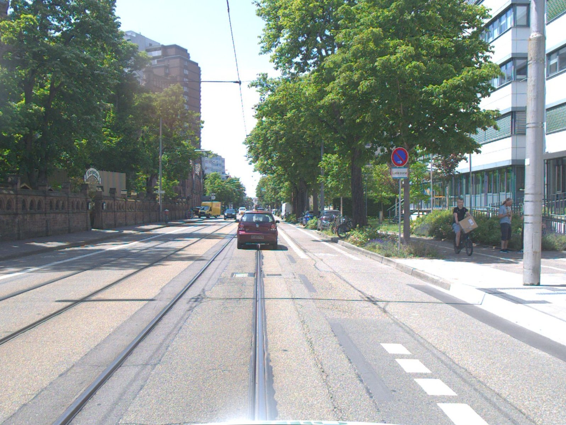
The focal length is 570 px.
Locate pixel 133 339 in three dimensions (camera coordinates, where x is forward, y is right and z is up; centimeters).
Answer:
(684, -180, -145)

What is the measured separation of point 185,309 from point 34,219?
21885 mm

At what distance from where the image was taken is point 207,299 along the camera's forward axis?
969 cm

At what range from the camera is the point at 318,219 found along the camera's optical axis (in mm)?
45496

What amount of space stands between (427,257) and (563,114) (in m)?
19.2

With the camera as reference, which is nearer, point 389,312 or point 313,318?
point 313,318

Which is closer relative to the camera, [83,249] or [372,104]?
[372,104]

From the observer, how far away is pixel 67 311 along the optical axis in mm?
8645

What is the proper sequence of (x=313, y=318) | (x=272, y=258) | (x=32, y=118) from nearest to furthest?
(x=313, y=318)
(x=272, y=258)
(x=32, y=118)

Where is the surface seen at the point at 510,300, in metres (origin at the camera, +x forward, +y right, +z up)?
(9.35, 3.69, -1.37)

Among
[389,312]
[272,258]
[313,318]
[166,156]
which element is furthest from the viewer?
[166,156]

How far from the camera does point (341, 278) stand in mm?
13096

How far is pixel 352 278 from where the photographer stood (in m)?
13.1

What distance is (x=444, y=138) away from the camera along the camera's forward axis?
1879 cm

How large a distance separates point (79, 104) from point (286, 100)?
535 inches

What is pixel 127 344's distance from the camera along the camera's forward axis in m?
6.44

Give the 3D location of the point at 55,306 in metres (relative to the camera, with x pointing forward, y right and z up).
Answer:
(9.00, -3.61, -1.42)

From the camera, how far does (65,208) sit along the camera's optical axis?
32.7 metres

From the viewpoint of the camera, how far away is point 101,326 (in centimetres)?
741

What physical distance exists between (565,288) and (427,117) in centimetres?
951

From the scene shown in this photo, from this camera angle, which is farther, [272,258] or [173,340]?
[272,258]

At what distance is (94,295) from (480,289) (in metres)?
7.03

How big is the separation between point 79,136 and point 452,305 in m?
33.3
